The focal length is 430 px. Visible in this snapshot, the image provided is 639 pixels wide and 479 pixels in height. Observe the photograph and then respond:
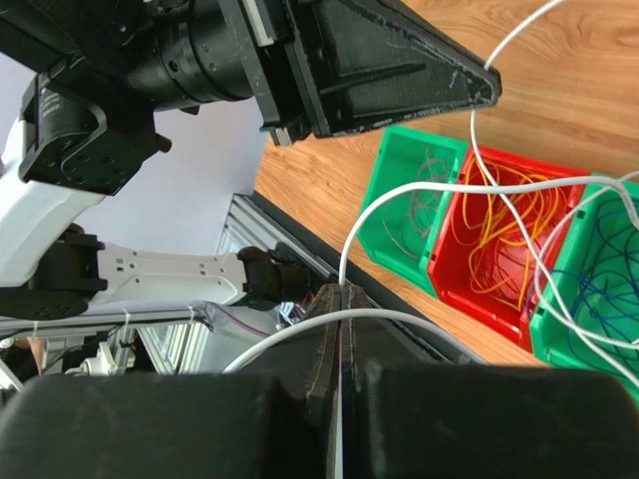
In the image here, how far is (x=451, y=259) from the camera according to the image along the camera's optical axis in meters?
0.465

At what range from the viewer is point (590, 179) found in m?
0.330

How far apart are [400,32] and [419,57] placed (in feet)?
0.044

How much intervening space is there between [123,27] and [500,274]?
420 mm

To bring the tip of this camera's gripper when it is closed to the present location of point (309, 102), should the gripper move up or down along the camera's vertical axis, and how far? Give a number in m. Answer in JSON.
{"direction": "up", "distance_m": 0.082}

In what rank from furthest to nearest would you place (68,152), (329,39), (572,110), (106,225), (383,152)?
(106,225) → (383,152) → (572,110) → (68,152) → (329,39)

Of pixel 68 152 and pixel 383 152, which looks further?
pixel 383 152

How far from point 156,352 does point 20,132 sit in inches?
40.88

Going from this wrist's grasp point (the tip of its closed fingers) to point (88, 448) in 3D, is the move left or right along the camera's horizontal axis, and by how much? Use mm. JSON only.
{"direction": "left", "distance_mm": 24}

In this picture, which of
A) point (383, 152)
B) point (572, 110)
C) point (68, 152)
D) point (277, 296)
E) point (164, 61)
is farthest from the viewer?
point (277, 296)

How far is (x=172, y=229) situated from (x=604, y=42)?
795mm

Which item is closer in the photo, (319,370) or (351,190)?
(319,370)

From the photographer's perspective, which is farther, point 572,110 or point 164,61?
point 572,110

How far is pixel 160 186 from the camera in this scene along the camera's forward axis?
856mm

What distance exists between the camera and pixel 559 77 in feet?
1.427

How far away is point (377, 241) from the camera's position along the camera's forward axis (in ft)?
1.859

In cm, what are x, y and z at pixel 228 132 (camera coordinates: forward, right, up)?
(86.2, -17.9, 21.3)

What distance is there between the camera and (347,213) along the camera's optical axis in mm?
674

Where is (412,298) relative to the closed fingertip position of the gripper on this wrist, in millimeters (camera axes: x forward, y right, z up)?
(420, 118, -62)

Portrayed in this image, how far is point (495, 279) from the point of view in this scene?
476mm

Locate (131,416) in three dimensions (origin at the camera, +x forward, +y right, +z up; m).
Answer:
(0.033, -0.014, -0.013)

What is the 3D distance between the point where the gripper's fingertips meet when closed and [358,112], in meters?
0.104

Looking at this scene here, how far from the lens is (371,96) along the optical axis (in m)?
0.207

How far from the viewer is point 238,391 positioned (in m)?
0.033

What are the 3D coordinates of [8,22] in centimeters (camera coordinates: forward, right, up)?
(20.0, -14.0, 9.8)

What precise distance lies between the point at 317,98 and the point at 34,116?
0.665ft

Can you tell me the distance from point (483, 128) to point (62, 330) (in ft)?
2.627
